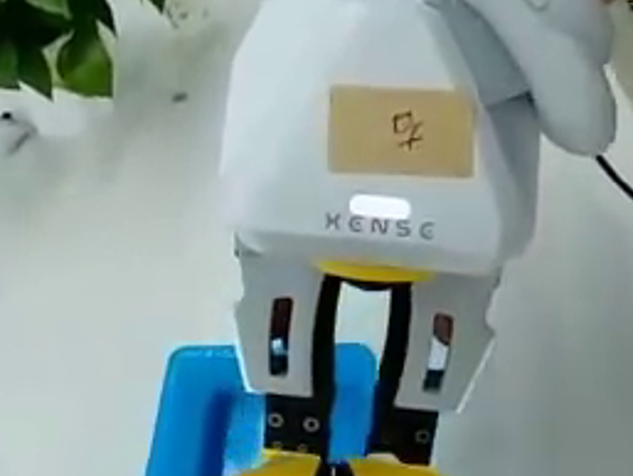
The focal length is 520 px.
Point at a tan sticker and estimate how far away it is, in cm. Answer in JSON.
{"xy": [387, 129], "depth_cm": 9.0}
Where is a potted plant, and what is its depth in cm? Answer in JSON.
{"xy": [16, 18], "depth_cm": 39.6}
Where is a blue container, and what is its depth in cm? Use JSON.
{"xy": [208, 442], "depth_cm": 29.9}
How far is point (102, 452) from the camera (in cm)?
30.8
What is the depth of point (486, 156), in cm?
9.0
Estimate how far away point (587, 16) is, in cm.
8.2
